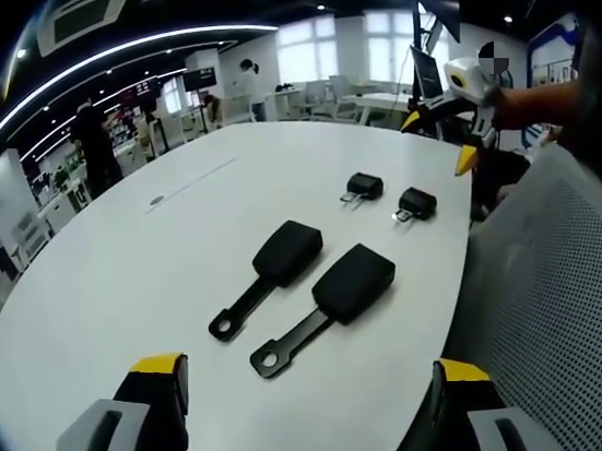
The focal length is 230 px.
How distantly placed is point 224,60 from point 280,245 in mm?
5924

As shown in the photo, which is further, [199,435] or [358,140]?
[358,140]

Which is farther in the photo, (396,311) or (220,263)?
(220,263)

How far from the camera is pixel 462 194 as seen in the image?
355 mm

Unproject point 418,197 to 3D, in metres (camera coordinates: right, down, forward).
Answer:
(0.174, -0.045, 0.313)

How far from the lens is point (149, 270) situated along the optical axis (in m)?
0.283

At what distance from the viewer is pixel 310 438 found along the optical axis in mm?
118

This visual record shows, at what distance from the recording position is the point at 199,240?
320 mm

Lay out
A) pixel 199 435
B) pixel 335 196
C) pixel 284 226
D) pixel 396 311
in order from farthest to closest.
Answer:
pixel 335 196
pixel 284 226
pixel 396 311
pixel 199 435

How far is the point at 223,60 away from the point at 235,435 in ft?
20.058

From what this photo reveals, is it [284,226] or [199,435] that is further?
[284,226]

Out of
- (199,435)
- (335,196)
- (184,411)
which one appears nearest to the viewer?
(184,411)

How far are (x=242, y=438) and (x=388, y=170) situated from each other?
1.570 feet

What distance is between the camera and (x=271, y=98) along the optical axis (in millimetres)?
3649

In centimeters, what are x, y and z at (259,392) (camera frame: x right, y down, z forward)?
(-3.5, 13.5, 15.2)

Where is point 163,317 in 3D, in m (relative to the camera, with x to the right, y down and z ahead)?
(-0.160, 0.101, 0.219)

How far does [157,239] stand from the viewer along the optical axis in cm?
33.8

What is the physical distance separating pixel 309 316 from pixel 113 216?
22.05 inches

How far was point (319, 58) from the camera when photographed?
374.4 cm

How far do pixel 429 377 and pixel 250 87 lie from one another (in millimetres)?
4676

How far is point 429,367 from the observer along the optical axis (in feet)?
0.487

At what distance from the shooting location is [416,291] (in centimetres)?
21.5

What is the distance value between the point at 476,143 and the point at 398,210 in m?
0.160
